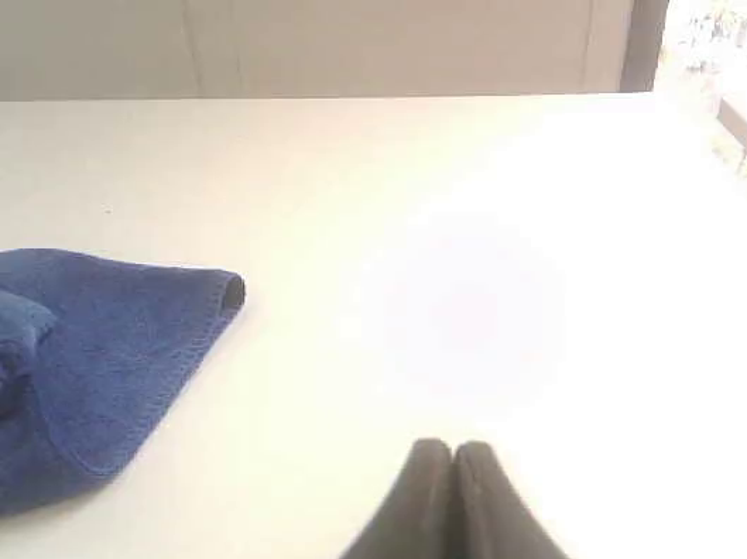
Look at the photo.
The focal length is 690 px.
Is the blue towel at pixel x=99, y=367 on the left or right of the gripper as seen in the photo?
left
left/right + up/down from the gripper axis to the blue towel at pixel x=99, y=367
left 172 millimeters, then down 78 millimeters
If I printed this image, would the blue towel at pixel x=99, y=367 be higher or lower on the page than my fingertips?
higher
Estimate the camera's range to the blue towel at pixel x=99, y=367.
351 millimeters
